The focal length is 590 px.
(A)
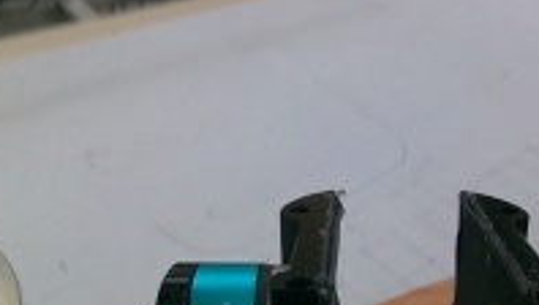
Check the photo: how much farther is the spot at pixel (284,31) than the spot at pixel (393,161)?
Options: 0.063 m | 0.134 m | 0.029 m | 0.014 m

0.134 m

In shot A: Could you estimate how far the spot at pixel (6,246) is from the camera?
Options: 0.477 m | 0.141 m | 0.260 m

0.260 m

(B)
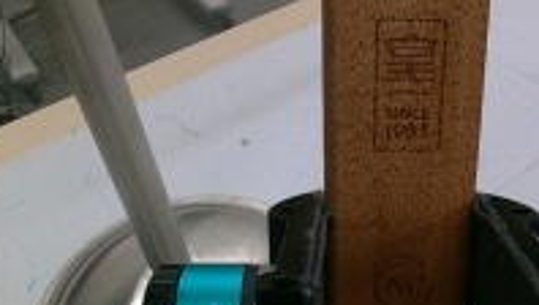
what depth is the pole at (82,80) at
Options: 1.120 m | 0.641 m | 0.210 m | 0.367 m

0.210 m

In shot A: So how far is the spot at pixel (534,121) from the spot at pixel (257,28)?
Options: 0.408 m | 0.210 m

0.210 m

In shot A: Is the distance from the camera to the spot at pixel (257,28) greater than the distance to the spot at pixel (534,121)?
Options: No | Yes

Yes

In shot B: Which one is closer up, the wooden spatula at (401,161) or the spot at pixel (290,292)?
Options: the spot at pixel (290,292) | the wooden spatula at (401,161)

the spot at pixel (290,292)

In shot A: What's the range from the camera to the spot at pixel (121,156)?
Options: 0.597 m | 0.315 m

0.315 m

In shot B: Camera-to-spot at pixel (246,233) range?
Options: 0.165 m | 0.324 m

0.324 m

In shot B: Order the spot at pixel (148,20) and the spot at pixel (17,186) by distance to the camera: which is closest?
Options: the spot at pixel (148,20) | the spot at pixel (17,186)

the spot at pixel (17,186)

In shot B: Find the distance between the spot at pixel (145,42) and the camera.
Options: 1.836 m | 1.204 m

1.836 m

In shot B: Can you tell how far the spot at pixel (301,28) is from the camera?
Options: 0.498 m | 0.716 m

0.498 m

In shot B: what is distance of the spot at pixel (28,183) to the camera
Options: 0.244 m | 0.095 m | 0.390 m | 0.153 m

0.390 m

